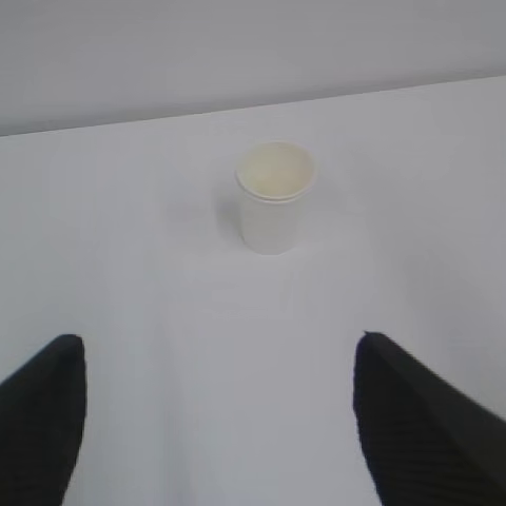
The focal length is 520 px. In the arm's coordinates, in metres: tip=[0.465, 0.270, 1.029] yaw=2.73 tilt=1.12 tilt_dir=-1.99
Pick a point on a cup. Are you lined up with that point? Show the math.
Cup: pixel (275, 197)
Spot straight below the gripper: below the picture
Error right in the picture ≈ 0.051 m
Error up in the picture ≈ 0.251 m
Picture right, in the arm's axes = (cos(yaw), sin(yaw)) = (cos(2.73), sin(2.73)) = (-0.916, 0.400)
Picture up, in the arm's axes = (-sin(yaw), cos(yaw)) = (-0.400, -0.916)
Move = error right · picture right + error up · picture up = 0.051 · (-0.916, 0.400) + 0.251 · (-0.400, -0.916) = (-0.147, -0.210) m
Goal = tip + move = (0.465, 0.270) + (-0.147, -0.210) = (0.318, 0.060) m
Length of the move = √((-0.147)² + (-0.210)²) = 0.256 m
Lined up (within 0.02 m)? 0.256 ≥ 0.02, so no
